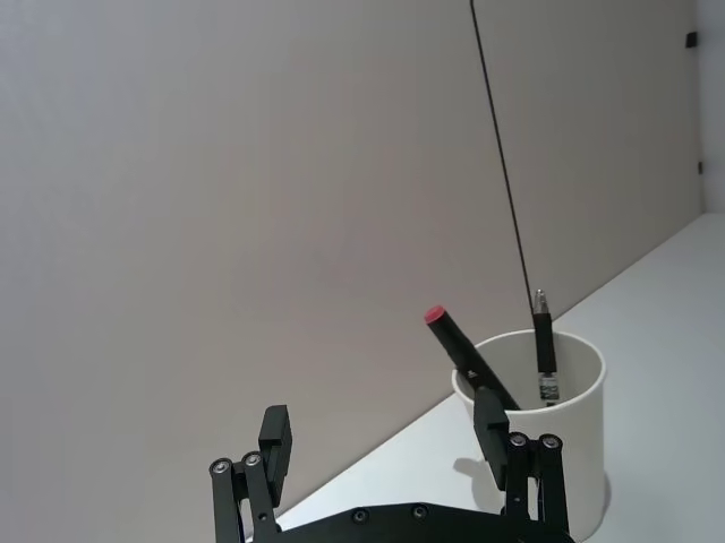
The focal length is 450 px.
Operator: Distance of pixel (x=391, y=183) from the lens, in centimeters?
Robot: 39.2
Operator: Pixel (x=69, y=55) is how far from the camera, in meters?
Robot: 0.261
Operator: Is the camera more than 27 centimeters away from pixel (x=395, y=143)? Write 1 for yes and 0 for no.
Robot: 1
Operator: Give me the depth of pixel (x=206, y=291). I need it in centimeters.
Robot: 31.9
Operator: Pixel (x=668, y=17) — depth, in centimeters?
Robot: 56.1
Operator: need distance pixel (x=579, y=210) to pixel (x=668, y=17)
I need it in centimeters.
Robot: 28.2
